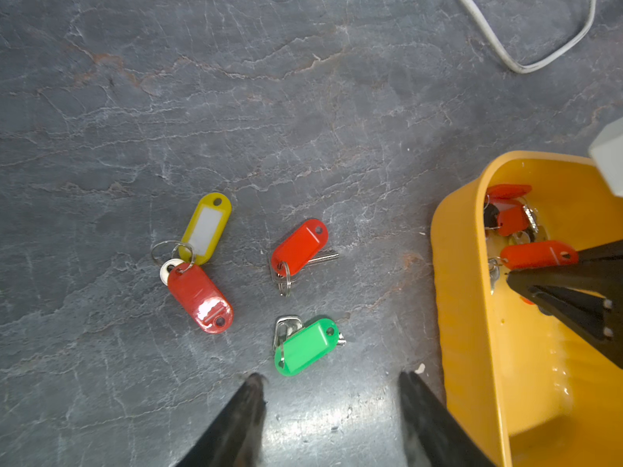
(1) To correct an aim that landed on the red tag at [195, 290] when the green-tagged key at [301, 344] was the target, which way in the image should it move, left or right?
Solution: Right
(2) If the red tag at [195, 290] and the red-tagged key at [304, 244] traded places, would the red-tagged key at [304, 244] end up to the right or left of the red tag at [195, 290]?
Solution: Left
